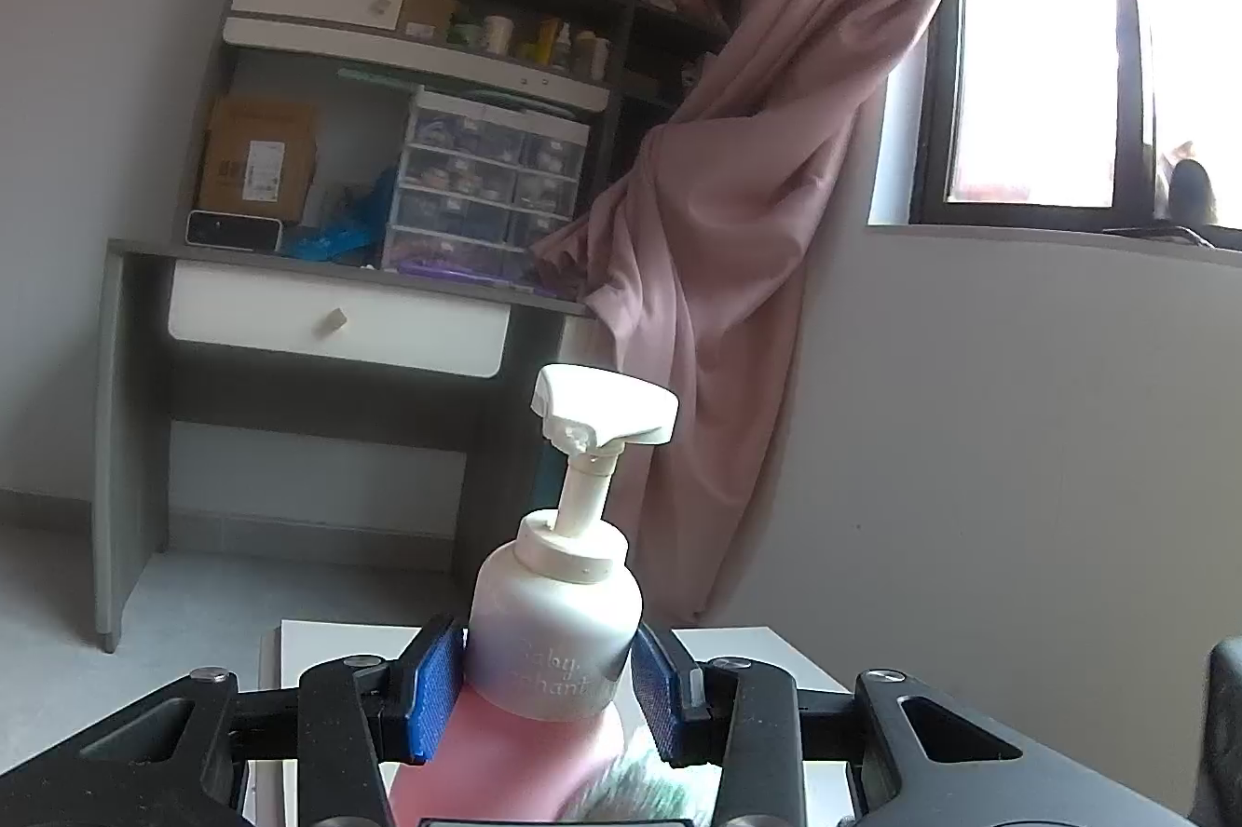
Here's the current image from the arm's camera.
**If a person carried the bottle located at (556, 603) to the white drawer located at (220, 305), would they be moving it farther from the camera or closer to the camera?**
farther

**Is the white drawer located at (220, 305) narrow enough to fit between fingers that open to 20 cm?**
yes

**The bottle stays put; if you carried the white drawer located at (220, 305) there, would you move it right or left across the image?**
right

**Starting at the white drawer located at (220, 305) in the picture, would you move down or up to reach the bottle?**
down

